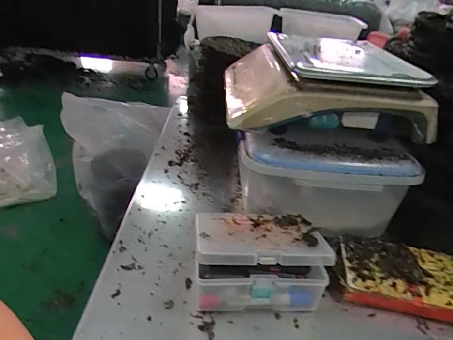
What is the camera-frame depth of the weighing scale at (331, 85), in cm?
65.2
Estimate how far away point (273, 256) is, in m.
0.460
